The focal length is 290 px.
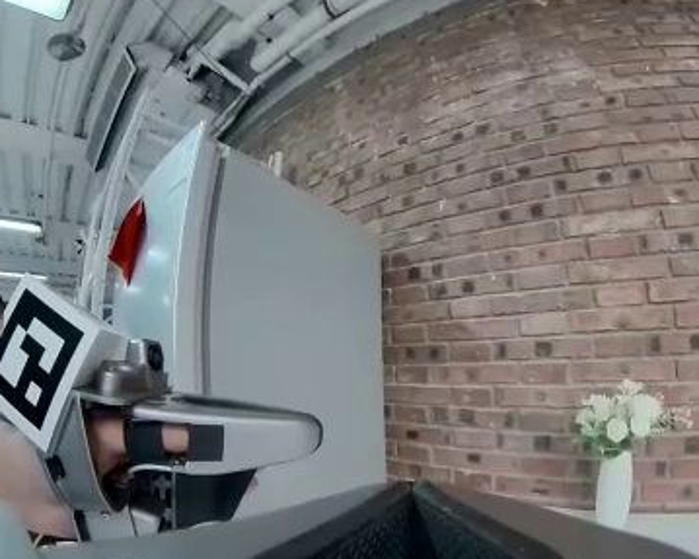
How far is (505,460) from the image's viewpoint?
55.6 cm

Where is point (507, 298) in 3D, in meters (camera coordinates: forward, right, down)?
(0.646, 0.376, 0.036)

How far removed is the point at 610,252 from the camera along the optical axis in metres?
0.508

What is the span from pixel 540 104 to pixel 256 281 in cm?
84.8

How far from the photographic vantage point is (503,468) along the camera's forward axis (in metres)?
0.553

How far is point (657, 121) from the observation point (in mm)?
470

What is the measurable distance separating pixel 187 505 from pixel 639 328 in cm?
77.5

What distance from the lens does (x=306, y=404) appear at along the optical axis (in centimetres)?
54.7

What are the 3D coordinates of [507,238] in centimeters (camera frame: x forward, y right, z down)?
(67.7, 38.4, -11.6)

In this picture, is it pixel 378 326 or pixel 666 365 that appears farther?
pixel 378 326

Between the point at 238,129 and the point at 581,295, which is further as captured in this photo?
the point at 238,129

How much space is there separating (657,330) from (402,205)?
2.495 feet

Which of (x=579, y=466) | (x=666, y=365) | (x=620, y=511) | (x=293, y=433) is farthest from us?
(x=579, y=466)

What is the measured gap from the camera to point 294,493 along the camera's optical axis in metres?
0.471

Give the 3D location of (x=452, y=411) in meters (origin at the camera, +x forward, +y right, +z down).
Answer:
(0.674, 0.260, 0.338)

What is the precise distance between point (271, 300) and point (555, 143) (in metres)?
0.772

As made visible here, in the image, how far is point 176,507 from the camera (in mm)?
156

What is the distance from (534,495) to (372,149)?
1176 mm

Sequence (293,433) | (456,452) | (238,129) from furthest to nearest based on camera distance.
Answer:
(238,129) → (456,452) → (293,433)

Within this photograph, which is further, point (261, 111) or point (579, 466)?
point (261, 111)

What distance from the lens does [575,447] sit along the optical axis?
45.9 centimetres

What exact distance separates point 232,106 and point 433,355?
1786 mm

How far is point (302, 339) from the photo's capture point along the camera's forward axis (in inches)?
22.62
